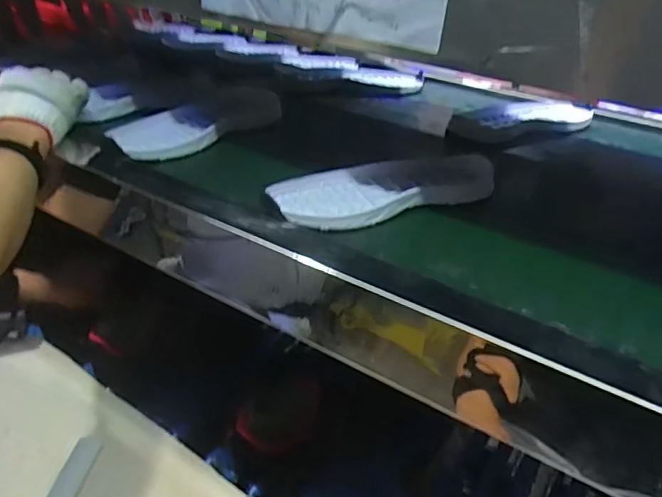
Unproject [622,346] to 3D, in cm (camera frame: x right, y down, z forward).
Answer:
(21.9, 7.4, 41.6)

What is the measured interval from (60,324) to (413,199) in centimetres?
54.0

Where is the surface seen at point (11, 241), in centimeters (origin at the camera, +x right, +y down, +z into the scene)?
(-28.2, -0.6, 48.9)

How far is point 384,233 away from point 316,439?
1.062ft

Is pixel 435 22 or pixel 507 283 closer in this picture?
pixel 435 22

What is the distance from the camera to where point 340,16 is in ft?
1.57

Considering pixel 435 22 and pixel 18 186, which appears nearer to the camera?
pixel 435 22

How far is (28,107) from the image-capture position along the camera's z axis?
604 millimetres

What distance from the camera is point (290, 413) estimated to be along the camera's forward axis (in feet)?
2.28

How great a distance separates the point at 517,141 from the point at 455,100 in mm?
186

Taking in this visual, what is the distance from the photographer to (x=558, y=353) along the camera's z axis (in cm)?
39.2

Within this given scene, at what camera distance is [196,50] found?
0.94 metres

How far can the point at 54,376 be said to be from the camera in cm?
75.4

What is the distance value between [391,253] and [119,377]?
0.51 m

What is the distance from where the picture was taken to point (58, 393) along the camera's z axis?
749 millimetres

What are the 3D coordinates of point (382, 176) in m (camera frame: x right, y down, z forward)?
(0.059, -0.081, 0.629)

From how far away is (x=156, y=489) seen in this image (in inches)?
24.06

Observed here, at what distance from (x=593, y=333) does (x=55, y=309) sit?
0.69 metres

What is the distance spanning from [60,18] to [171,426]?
870 mm

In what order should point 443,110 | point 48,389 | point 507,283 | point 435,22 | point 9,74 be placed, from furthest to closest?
1. point 443,110
2. point 48,389
3. point 9,74
4. point 507,283
5. point 435,22

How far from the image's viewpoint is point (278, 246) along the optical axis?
0.48 m

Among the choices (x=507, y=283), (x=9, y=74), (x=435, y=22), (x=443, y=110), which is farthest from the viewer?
(x=443, y=110)

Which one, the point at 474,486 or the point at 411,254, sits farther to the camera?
the point at 474,486
